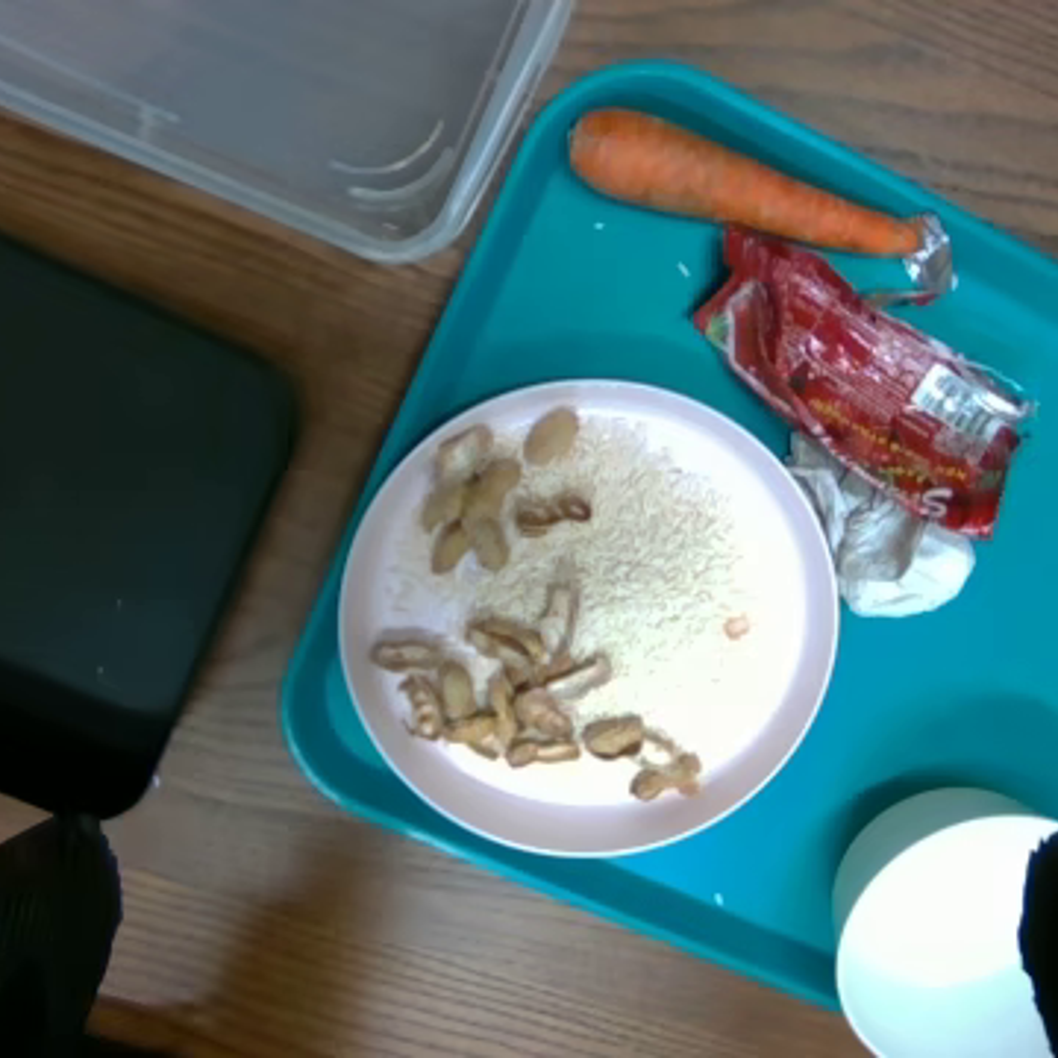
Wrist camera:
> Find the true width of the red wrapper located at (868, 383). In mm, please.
53 mm
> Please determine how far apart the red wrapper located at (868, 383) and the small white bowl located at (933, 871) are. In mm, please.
206 mm
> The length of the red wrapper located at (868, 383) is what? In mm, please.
122 mm
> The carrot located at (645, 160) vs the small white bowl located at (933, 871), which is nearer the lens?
the carrot
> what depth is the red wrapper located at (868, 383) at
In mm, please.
346 mm
